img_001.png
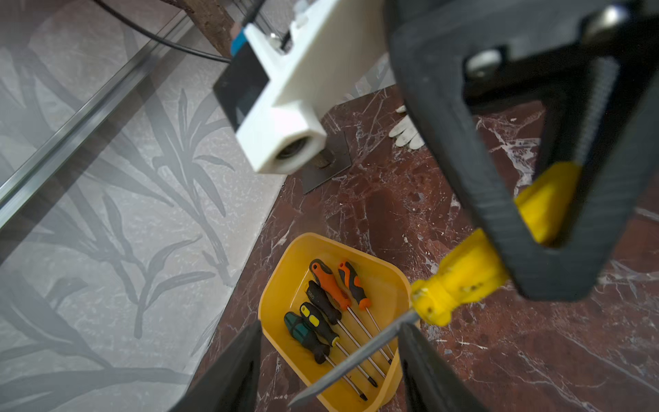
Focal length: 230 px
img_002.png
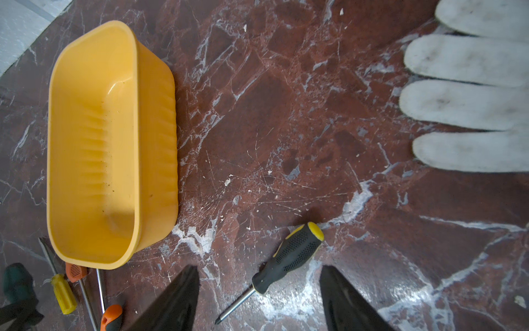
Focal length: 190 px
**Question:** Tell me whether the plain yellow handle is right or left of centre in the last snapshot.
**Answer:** left

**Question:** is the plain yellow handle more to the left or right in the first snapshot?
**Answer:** right

